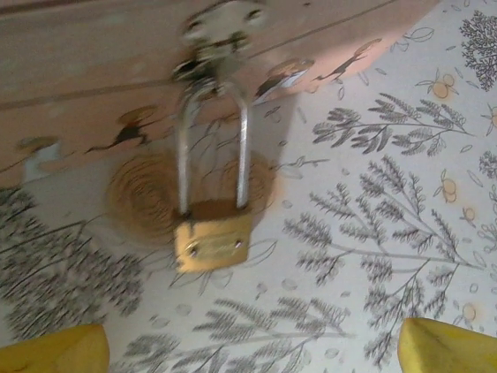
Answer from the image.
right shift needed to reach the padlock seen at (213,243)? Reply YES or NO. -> NO
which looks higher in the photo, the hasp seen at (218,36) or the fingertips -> In the photo, the hasp seen at (218,36) appears higher than the fingertips.
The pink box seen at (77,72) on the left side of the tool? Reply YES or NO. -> YES
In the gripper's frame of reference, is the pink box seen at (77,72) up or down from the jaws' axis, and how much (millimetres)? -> Move the gripper 67 mm up.
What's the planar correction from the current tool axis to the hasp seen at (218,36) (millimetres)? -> Go 9 mm left and 74 mm up.
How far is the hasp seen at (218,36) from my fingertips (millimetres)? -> I'd put it at 79 mm.
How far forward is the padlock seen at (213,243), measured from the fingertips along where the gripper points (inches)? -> That'd be 1.6 in.
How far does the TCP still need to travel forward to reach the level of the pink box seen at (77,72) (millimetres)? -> 12 mm in the pointing direction.
